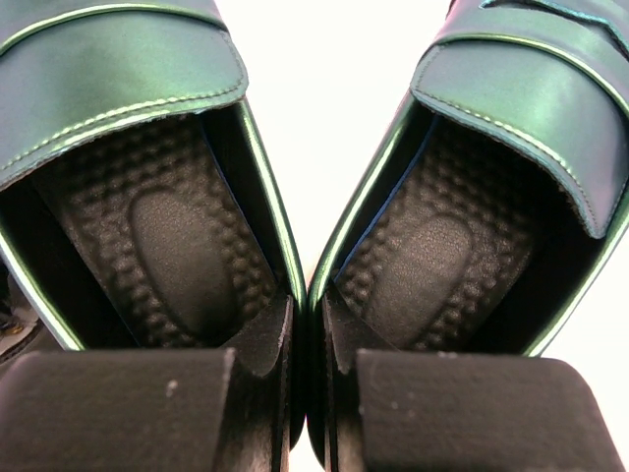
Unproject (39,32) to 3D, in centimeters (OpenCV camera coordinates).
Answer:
(-7.0, -5.2, 9.8)

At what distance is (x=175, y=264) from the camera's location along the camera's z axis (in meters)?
0.155

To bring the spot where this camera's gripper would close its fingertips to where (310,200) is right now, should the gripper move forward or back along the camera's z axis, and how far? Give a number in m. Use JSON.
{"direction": "forward", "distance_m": 0.128}

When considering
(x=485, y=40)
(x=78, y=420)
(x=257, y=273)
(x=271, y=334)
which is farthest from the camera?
(x=257, y=273)

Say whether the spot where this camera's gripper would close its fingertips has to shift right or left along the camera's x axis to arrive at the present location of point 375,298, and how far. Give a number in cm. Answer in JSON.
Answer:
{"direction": "right", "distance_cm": 2.8}

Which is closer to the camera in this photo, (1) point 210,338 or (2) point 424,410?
(2) point 424,410

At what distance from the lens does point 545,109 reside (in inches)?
4.20

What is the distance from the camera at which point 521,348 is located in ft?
0.422

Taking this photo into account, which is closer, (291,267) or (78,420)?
(78,420)

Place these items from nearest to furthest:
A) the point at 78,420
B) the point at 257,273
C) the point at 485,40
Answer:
the point at 78,420 < the point at 485,40 < the point at 257,273

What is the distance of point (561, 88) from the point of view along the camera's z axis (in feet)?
0.359

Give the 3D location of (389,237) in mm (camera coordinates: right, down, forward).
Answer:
(31, 0, 163)

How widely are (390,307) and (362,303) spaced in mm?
12

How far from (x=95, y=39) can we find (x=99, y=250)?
8.0 cm

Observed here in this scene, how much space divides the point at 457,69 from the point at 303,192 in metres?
0.176

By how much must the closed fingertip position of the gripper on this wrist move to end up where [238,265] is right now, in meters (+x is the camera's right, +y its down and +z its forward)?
(-0.028, -0.007, 0.006)

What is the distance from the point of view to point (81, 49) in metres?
0.097

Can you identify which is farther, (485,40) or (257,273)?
(257,273)

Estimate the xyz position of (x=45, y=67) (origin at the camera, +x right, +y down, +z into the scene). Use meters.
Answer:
(-0.067, -0.043, 0.095)

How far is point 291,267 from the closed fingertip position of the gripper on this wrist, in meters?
0.029

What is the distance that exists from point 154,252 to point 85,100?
0.073 m

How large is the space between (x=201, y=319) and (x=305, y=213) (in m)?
0.133

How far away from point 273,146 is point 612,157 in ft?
0.735

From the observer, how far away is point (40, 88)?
0.094 meters

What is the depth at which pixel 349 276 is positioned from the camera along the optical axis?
0.160 meters

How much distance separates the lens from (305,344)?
112 mm

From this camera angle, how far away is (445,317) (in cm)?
15.9
